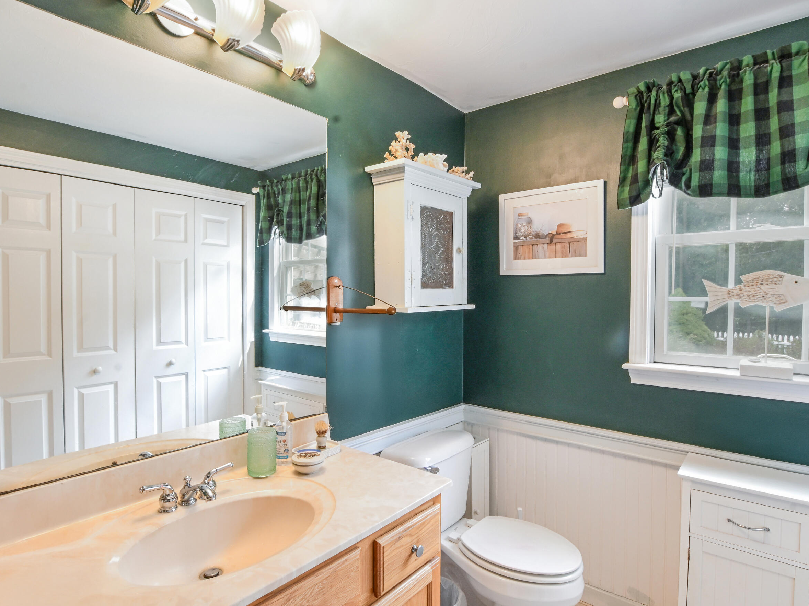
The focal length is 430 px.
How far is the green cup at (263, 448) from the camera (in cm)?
133.7
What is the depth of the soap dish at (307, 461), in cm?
135.4
